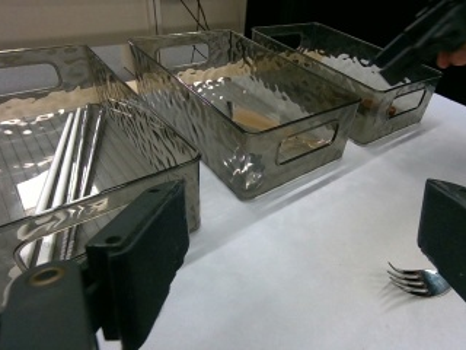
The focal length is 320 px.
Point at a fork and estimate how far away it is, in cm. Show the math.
Pixel: (424, 283)
Opposite edges: (415, 295), (419, 269)
Span in the image = √((419 − 415)² + (295 − 269)²) = 26 px
Real span ≈ 2.2 cm
Distance from the camera = focal length × real span / span in the image = 320 × 2.2 / 26 = 27.1 cm
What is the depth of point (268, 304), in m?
0.227
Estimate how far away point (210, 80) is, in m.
0.504
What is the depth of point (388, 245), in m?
0.284
